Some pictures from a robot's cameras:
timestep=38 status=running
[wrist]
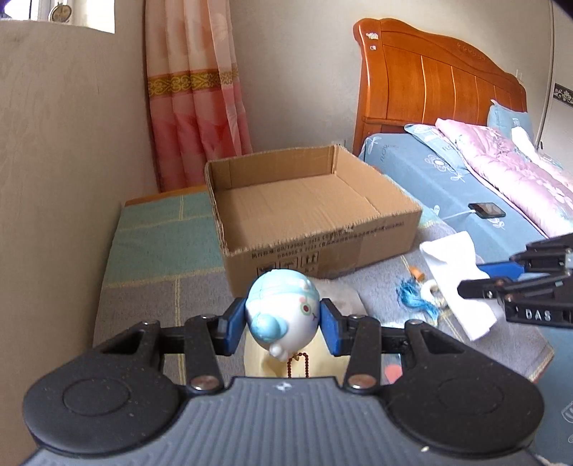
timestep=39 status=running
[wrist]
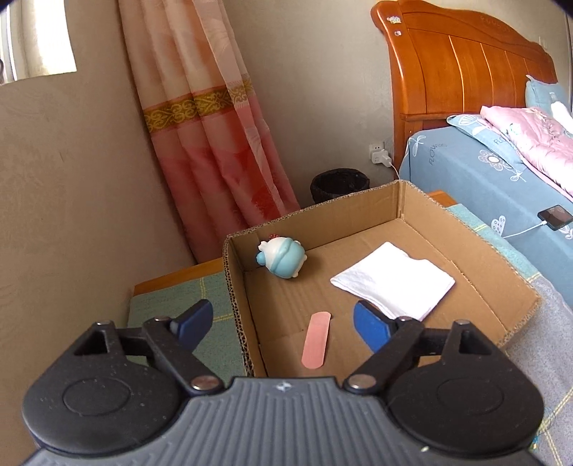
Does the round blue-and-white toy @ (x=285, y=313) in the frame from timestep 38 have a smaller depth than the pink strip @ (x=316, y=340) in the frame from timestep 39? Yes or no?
Yes

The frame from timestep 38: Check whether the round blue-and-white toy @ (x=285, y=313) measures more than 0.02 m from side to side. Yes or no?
Yes

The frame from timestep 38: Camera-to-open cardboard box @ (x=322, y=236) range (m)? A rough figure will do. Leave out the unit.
0.27

